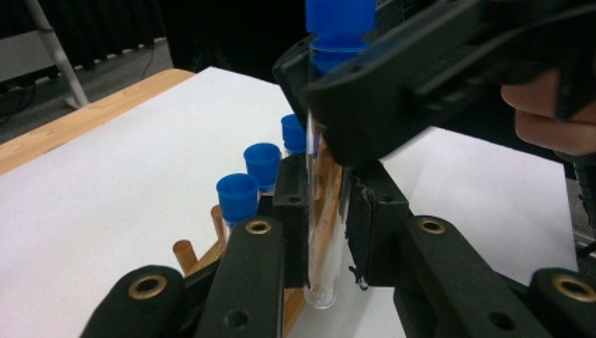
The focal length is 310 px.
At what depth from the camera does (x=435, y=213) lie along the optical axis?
278mm

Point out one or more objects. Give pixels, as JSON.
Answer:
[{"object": "wooden rack", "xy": [212, 249]}]

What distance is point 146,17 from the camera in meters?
2.169

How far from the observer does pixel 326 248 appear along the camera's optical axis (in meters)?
0.090

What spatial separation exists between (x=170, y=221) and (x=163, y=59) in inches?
85.34

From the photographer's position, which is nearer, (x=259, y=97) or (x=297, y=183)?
(x=297, y=183)

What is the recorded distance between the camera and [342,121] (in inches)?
2.59

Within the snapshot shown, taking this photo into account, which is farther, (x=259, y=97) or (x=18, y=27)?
(x=18, y=27)

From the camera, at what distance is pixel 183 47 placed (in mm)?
1350

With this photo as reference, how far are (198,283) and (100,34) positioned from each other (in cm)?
243.2

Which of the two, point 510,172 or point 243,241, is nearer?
point 243,241

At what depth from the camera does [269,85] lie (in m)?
0.462

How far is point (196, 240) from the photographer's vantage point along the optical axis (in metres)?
0.252

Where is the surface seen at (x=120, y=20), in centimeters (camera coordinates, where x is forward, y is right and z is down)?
(202.1, -118.7, -99.5)

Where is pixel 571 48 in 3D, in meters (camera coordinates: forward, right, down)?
(0.061, 0.055, -0.024)

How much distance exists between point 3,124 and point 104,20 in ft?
2.918

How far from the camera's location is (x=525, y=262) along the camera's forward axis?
241 mm

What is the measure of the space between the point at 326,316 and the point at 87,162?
28.9 cm
